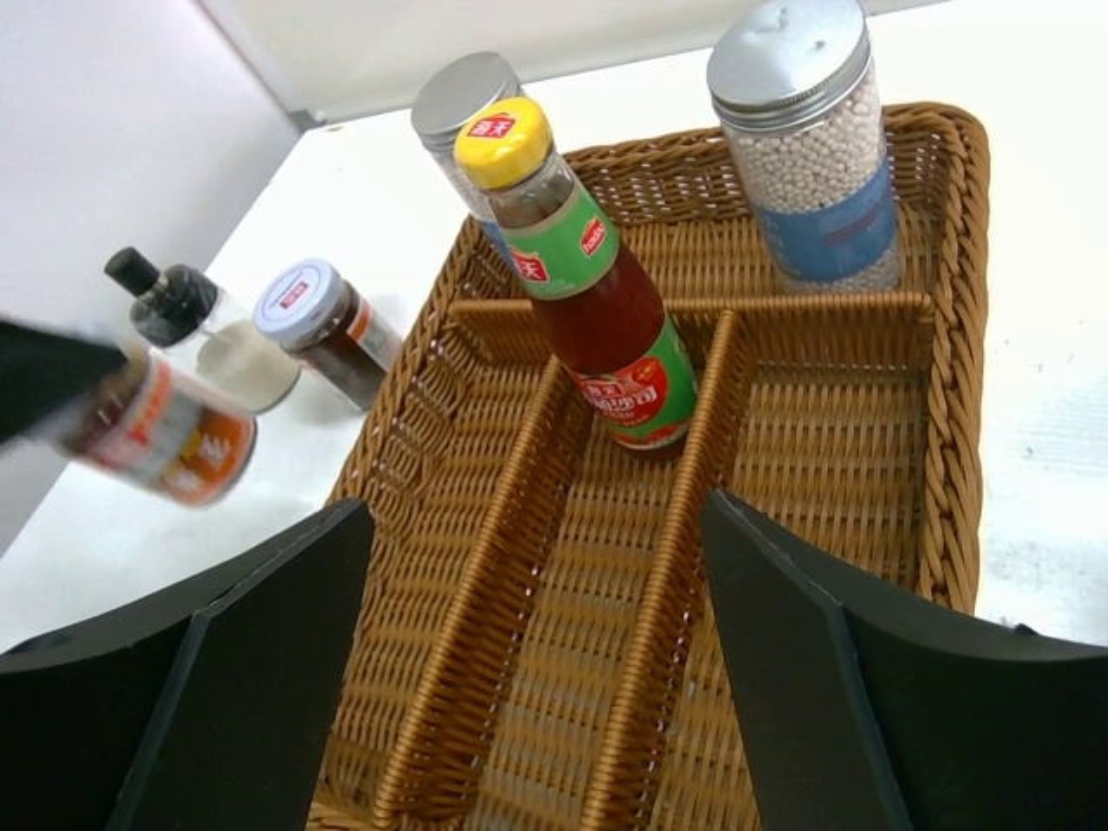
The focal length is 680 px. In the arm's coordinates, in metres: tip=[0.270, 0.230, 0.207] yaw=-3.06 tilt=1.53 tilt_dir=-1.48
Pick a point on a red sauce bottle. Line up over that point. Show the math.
Red sauce bottle: at (589, 279)
Spot straight below the gripper: (727, 708)
Offset right in the image ≈ 0.000 m
Offset up in the image ≈ 0.122 m
Image right, in the arm's axes = (cos(yaw), sin(yaw)) = (cos(-3.06), sin(-3.06)) = (-0.997, -0.082)
Image up, in the arm's axes = (-sin(yaw), cos(yaw)) = (0.082, -0.997)
Move = offset right × image right + offset up × image up = 0.000 × (-0.997, -0.082) + 0.122 × (0.082, -0.997) = (0.010, -0.122) m
New position = tip + move = (0.270, 0.230) + (0.010, -0.122) = (0.280, 0.108) m
Distance to move = √(0.010² + (-0.122)²) = 0.122 m
Lined up before the move (within 0.02 m)? 0.122 ≥ 0.02, so no
